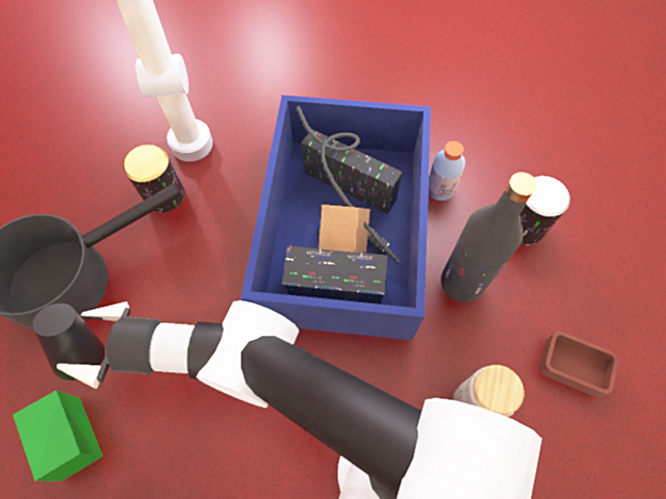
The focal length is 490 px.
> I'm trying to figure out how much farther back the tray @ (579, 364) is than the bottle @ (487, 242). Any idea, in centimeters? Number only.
12.8
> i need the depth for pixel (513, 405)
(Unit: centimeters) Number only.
62.6
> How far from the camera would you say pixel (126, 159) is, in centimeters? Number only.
81.9
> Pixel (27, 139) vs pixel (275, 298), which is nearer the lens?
pixel (275, 298)
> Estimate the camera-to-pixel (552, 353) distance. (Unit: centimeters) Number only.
75.5
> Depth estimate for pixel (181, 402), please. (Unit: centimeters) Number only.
75.6
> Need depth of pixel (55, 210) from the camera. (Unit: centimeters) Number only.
90.5
